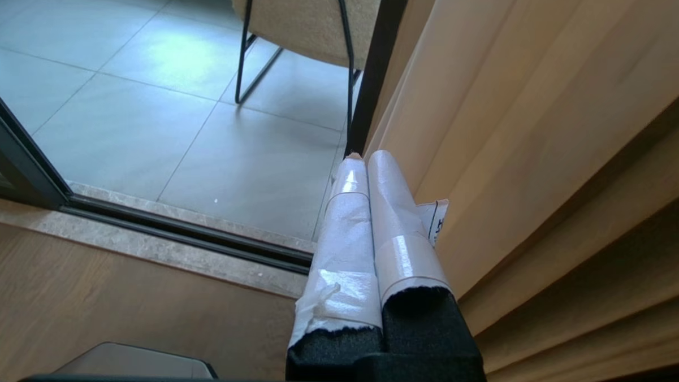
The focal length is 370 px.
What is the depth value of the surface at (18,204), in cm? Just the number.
119.6

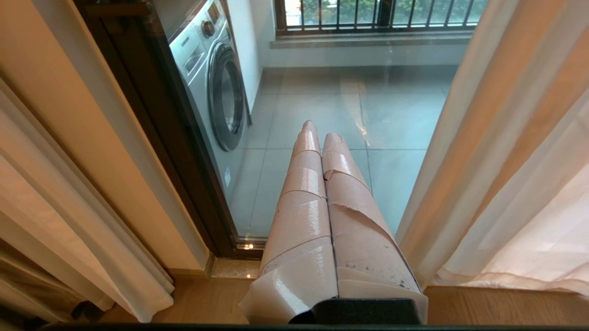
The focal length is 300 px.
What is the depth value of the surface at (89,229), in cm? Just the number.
72.5

